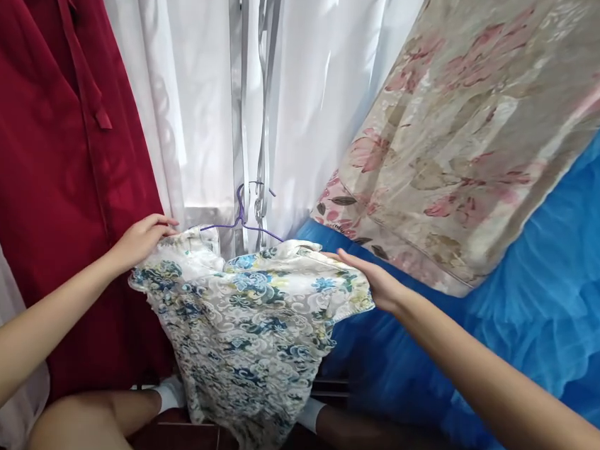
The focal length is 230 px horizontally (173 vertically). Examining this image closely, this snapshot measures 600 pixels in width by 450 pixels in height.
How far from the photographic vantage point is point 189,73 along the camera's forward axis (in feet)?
1.684

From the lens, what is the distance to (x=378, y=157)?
553 mm

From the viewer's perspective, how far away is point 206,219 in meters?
0.690

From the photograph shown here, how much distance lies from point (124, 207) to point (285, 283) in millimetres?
376

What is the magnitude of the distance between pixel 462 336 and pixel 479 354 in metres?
0.023

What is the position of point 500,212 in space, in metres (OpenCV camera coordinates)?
(0.242, -0.020, 0.351)

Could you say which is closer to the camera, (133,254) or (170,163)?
(133,254)

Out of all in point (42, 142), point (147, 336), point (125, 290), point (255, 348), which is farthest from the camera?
point (147, 336)

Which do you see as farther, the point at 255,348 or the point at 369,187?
the point at 369,187

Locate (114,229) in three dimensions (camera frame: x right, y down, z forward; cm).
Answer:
(-37.3, 1.3, 38.6)

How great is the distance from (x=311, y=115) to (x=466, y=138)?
1.138ft

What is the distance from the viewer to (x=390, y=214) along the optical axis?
469mm

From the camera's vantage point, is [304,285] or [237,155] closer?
[304,285]

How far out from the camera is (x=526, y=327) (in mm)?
359

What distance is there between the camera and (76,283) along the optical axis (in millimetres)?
212

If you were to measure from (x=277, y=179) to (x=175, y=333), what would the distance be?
1.831 ft

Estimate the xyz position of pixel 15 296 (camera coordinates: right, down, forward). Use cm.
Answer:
(-44.4, 15.2, 26.3)

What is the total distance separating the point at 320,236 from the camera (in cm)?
60.7

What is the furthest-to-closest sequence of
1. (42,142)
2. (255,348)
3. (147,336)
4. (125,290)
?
(147,336) > (125,290) > (255,348) > (42,142)

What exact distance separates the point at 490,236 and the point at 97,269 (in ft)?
1.659

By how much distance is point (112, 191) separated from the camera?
0.370 m

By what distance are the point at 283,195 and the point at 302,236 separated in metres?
0.163

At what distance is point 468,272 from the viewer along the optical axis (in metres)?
0.377
